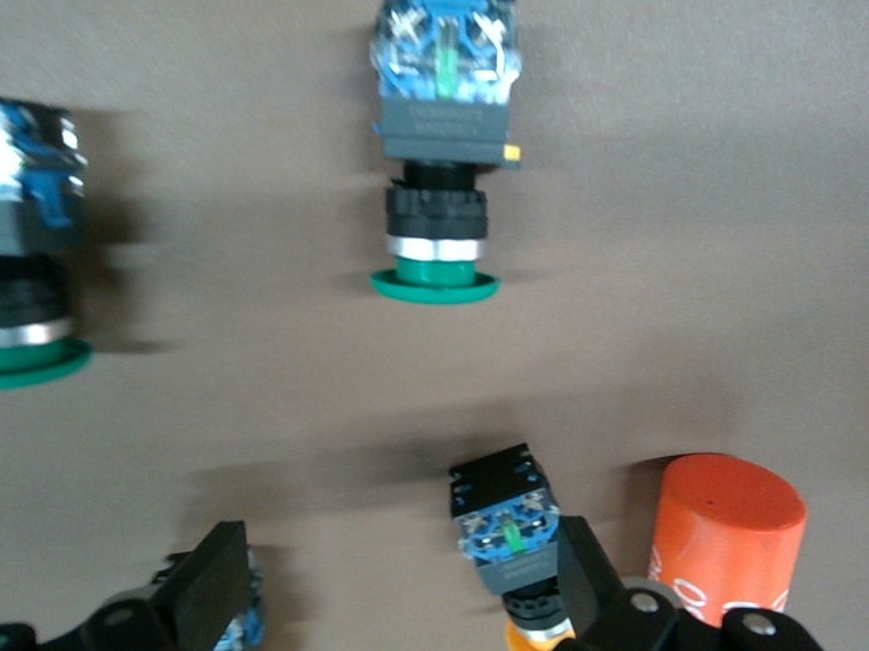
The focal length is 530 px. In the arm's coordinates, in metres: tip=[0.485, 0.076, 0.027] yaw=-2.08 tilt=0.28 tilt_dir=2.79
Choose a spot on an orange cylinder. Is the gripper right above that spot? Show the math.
Orange cylinder: pixel (718, 543)
Spot straight below the gripper: (406, 460)
Gap right in the image ≈ 0.103 m
Gap up in the image ≈ -0.012 m
Image right, in the arm's axes = (cos(yaw), sin(yaw)) = (cos(-2.08), sin(-2.08)) = (-0.487, -0.873)
Image up, in the arm's axes = (-sin(yaw), cos(yaw)) = (0.873, -0.487)
Move = gap right · image right + gap up · image up = 0.103 · (-0.487, -0.873) + (-0.012) · (0.873, -0.487) = (-0.061, -0.084) m
New position = tip + move = (0.485, 0.076) + (-0.061, -0.084) = (0.424, -0.008) m
Distance to move = √((-0.061)² + (-0.084)²) = 0.104 m
Lined up (within 0.02 m)? 0.104 ≥ 0.02, so no
